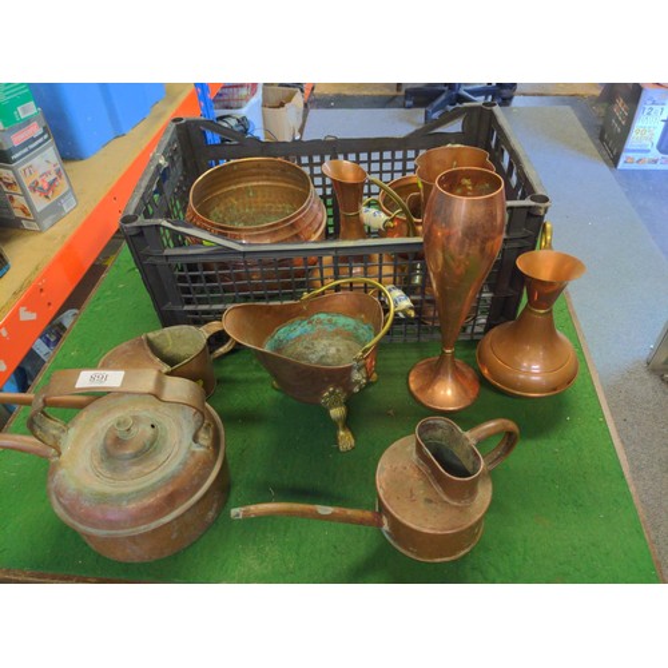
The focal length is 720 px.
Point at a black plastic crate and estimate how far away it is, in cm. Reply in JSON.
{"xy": [301, 267], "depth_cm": 92.5}
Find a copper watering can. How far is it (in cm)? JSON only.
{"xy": [422, 489], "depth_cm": 74.3}
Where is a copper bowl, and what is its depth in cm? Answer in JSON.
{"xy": [257, 202], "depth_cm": 112.4}
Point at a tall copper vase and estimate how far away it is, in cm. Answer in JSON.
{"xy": [457, 274], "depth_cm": 76.2}
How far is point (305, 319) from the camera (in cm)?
89.9
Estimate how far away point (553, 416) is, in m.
0.909
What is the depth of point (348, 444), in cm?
87.8
